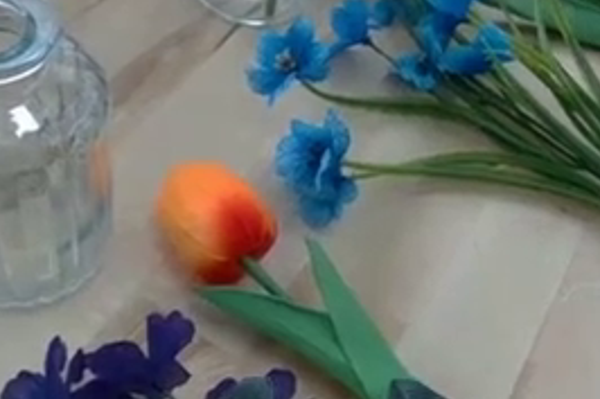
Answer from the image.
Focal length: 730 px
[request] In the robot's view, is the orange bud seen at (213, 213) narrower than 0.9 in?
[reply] No
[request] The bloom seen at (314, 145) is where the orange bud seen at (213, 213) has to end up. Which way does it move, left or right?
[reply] Right
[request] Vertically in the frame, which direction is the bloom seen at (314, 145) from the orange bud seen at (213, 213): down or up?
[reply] Up
